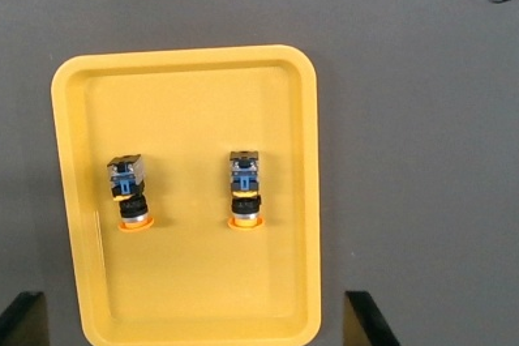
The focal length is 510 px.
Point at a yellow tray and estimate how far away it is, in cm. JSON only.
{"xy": [184, 285], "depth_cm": 57.9}
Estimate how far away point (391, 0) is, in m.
0.506
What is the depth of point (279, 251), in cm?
56.5
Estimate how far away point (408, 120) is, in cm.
53.0
